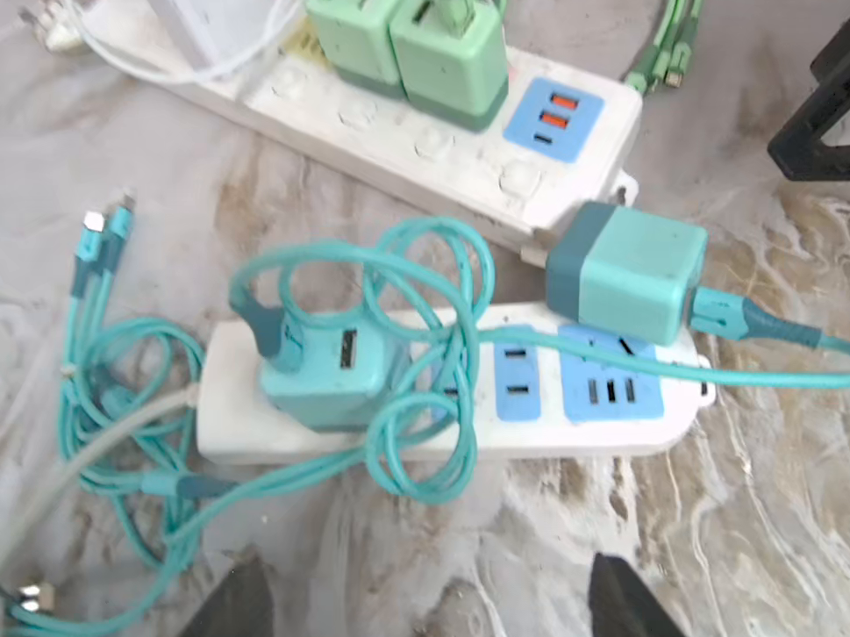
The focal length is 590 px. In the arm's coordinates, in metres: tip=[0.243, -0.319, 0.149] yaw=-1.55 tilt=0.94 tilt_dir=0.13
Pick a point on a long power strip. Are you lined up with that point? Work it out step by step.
Long power strip: pixel (425, 153)
Where the gripper would land if lowered straight down: (490, 576)
Offset right in the picture ≈ -0.019 m
Offset up in the picture ≈ 0.151 m
Picture right, in the arm's axes = (cos(yaw), sin(yaw)) = (cos(-1.55), sin(-1.55)) = (0.021, -1.000)
Picture up, in the arm's axes = (-sin(yaw), cos(yaw)) = (1.000, 0.021)
Move = offset right · picture right + offset up · picture up = -0.019 · (0.021, -1.000) + 0.151 · (1.000, 0.021) = (0.151, 0.022) m
Goal = tip + move = (0.243, -0.319) + (0.151, 0.022) = (0.394, -0.297) m
Distance to move = √(0.151² + 0.022²) = 0.153 m
Lined up (within 0.02 m)? 0.153 ≥ 0.02, so no
